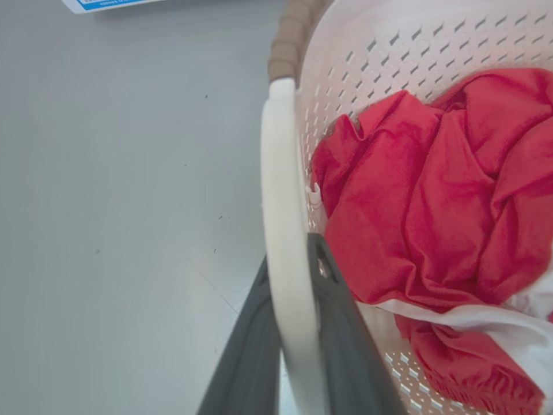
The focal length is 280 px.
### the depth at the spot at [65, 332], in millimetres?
about 261 mm

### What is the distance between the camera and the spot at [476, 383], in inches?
about 5.2 in

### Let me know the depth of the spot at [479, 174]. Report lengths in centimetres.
about 14.8 cm

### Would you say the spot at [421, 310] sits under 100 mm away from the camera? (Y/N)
N

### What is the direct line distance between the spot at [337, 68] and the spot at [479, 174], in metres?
about 0.100 m

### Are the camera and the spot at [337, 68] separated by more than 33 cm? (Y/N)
N

